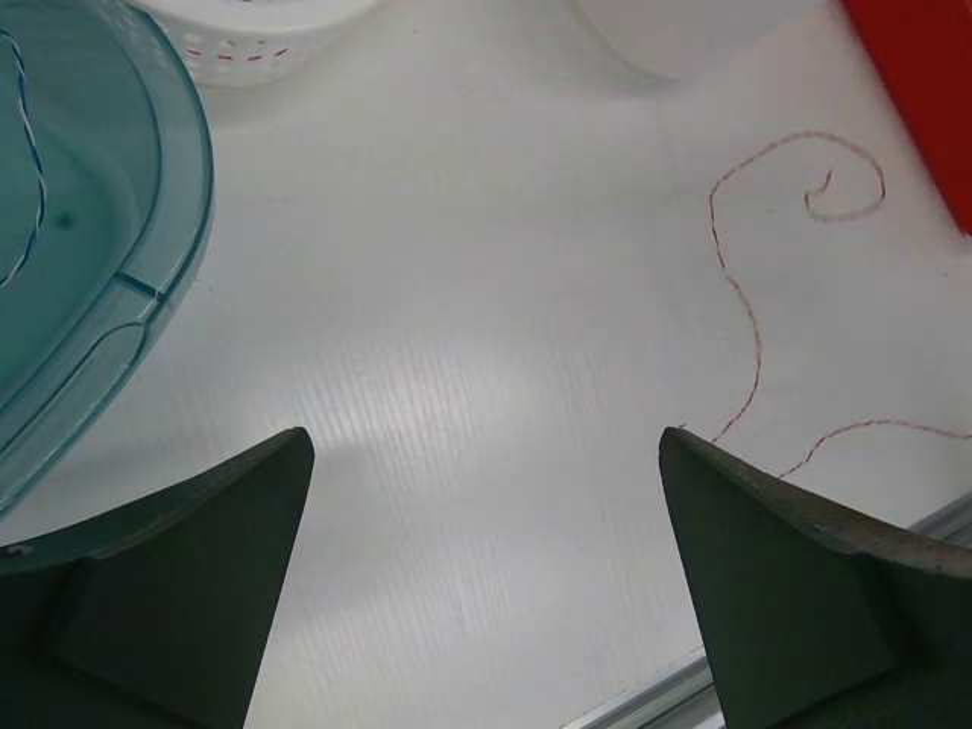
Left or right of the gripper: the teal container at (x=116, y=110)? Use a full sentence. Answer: In the photo, the teal container is found to the left of the gripper.
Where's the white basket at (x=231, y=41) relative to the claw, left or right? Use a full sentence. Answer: Measured against the claw, the white basket lies left.
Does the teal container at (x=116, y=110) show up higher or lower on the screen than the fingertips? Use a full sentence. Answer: In the picture, the teal container at (x=116, y=110) appears higher than the fingertips.
